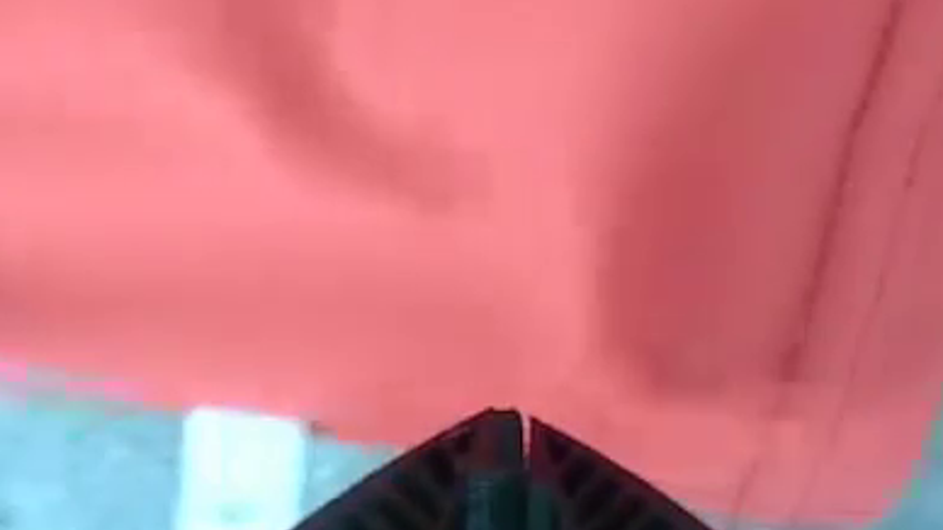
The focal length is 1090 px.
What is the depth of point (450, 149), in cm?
13.1
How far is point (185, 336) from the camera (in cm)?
15.1
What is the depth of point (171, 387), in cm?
15.8
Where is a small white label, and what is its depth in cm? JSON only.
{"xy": [244, 460], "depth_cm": 16.6}
